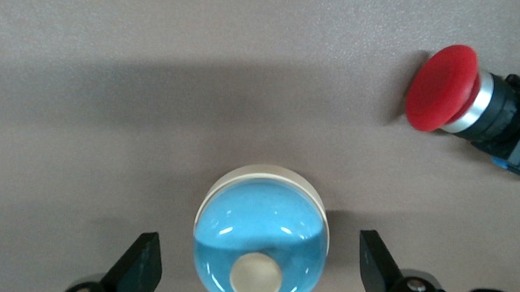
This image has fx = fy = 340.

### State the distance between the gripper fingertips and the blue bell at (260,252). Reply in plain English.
3.4 cm, roughly.

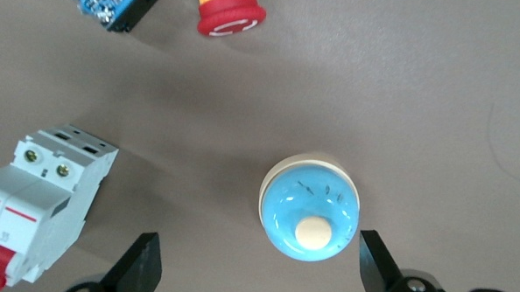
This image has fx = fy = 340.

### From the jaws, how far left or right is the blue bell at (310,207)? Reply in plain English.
Approximately 2.7 cm to the right.

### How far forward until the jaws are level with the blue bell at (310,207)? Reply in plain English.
Roughly 2.3 cm ahead of the tips.

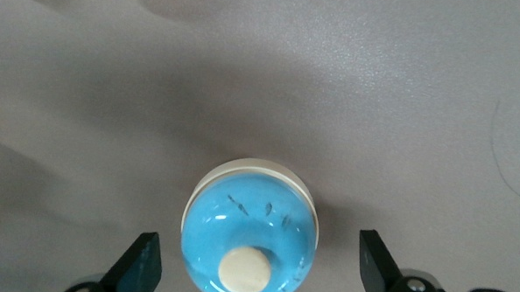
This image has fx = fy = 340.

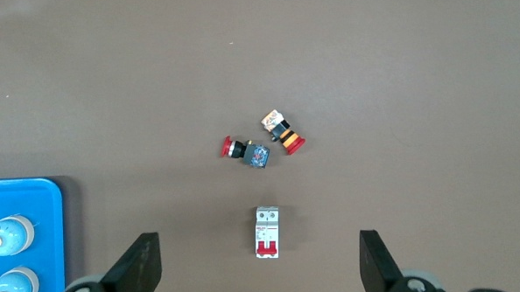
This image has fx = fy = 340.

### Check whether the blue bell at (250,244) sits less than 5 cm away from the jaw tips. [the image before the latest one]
Yep

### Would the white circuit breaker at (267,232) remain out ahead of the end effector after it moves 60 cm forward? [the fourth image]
Nope

